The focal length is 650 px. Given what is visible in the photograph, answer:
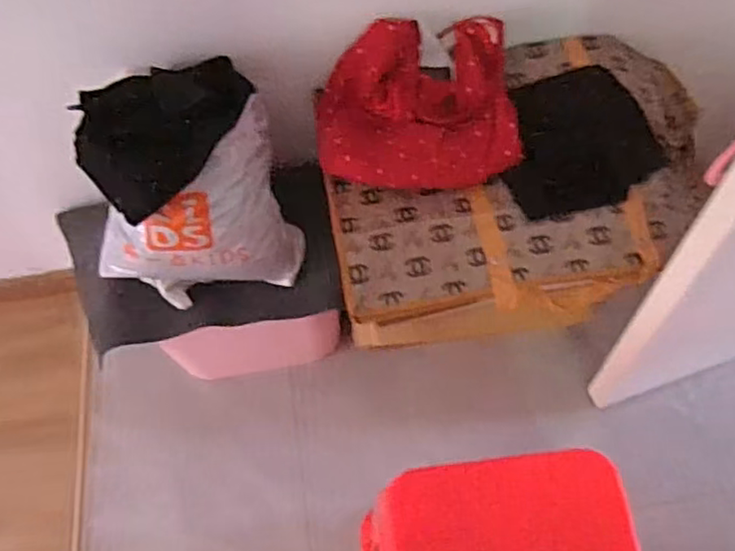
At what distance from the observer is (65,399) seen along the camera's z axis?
1740 millimetres

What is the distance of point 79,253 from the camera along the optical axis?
4.197 ft

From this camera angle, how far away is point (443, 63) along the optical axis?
1107 mm

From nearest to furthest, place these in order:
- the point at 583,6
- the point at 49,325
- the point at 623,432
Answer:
1. the point at 583,6
2. the point at 623,432
3. the point at 49,325

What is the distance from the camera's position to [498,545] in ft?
2.342

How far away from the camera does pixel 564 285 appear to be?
0.975 metres

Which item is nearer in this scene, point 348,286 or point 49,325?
point 348,286

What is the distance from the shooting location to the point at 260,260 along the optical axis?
1072mm

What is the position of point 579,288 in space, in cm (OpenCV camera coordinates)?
(32.9, 2.0, 98.2)

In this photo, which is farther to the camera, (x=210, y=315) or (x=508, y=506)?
(x=210, y=315)

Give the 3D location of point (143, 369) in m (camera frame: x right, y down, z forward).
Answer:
(-0.438, 0.185, 1.288)

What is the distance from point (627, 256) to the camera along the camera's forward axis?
0.966m

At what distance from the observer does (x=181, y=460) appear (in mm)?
1278

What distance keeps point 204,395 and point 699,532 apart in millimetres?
997

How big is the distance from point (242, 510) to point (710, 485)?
90.9 centimetres

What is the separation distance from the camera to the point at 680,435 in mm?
1227

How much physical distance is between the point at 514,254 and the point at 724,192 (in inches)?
11.97

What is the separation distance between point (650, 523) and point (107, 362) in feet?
3.575

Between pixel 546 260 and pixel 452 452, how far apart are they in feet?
1.802

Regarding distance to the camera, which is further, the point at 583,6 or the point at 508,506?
the point at 583,6

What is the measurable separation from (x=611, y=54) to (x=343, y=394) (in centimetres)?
82.3

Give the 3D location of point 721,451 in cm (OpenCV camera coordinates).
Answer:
(69.3, 34.3, 120.9)

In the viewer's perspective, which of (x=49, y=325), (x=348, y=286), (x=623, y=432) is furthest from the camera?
(x=49, y=325)
